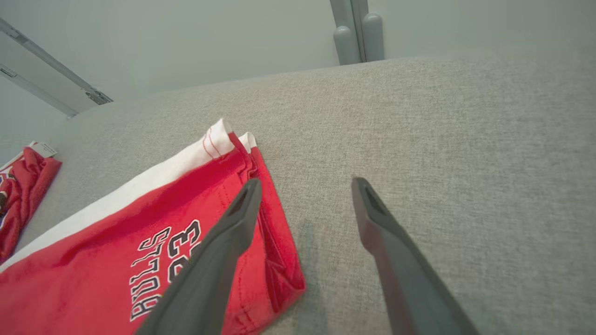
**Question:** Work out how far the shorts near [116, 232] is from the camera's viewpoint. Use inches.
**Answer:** Approx. 6.5 in

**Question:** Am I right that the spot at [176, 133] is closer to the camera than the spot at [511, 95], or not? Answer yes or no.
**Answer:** No

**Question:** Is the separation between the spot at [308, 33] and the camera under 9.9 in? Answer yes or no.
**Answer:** No

